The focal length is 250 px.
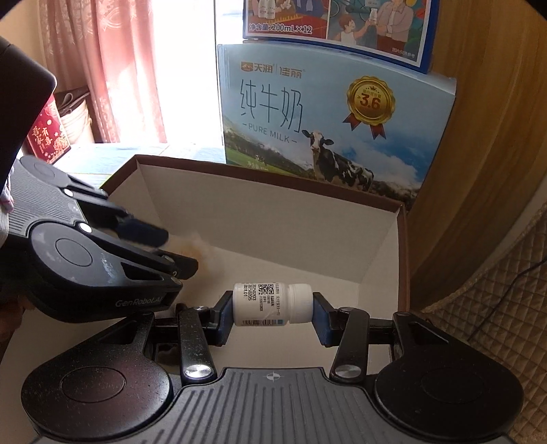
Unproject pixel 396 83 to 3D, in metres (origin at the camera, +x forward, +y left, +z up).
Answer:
(0.169, -0.104, 0.129)

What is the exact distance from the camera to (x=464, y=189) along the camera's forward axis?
39.4 centimetres

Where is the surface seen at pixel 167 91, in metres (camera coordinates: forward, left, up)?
(1.141, 0.560, 0.782)

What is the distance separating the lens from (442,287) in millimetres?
590

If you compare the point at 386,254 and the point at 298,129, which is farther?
the point at 298,129

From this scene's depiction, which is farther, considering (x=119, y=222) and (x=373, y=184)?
(x=373, y=184)

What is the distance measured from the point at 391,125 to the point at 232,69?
0.194m

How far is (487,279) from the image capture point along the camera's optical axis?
0.424 metres

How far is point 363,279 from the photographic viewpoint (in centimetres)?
24.2

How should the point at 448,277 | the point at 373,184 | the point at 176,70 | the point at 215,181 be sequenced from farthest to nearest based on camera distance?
the point at 176,70
the point at 448,277
the point at 373,184
the point at 215,181

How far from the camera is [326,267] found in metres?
0.252

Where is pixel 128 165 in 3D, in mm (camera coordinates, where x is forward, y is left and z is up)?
(210, 136, 68)

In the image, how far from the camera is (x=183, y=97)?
1231mm

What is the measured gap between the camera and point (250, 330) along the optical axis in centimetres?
22.6

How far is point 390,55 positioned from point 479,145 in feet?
0.969

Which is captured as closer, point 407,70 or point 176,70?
point 407,70

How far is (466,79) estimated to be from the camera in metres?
0.252

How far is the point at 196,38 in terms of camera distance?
1.023 meters

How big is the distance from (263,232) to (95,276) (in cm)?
17.8

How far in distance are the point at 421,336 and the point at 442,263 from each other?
1.990 ft

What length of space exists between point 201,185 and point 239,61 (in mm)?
163

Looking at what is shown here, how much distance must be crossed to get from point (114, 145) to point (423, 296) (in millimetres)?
890

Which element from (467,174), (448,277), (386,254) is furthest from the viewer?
(448,277)
